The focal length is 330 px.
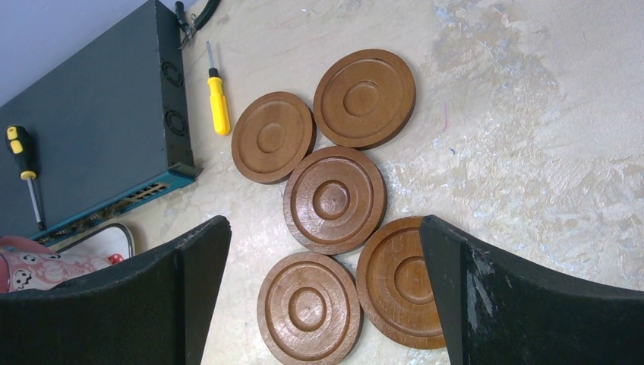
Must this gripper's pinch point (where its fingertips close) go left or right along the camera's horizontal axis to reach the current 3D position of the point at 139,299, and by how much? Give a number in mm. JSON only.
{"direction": "left", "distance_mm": 44}

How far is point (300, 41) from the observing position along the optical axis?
0.40 meters

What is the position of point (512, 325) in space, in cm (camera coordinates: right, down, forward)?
(4.3, 3.2, 7.7)

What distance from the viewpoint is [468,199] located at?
288mm

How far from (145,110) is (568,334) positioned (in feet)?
1.58

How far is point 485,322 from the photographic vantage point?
8.9 cm

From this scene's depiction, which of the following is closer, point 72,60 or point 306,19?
point 306,19

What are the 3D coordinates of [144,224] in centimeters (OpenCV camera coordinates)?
(-24.9, 5.0, 44.5)

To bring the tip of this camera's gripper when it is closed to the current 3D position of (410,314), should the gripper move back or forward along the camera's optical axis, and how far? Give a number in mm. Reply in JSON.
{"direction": "forward", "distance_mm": 130}

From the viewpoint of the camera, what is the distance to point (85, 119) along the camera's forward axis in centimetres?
48.2

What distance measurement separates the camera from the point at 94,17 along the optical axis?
0.51m

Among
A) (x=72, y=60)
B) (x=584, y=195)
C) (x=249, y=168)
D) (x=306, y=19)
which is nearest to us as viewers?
(x=584, y=195)

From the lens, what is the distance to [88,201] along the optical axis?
1.433 ft

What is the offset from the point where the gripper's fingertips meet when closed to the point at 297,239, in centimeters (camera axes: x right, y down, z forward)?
(-3.0, 3.7, 18.5)

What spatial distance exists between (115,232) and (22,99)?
1.155ft

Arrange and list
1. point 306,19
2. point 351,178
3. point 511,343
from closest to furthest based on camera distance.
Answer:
point 511,343
point 351,178
point 306,19

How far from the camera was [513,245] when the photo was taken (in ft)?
0.87

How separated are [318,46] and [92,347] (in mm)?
385

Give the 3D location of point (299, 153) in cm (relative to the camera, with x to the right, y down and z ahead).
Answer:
(-3.1, -3.7, 35.6)

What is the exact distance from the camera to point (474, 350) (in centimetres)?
9.6

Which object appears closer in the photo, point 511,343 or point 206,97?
point 511,343

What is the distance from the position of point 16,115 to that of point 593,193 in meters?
0.82

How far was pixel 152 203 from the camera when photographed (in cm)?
44.8

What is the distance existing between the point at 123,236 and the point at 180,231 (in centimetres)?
8.8

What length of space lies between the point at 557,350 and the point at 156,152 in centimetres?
42.9

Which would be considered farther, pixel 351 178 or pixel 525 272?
pixel 351 178

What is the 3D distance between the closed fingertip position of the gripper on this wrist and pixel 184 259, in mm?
64
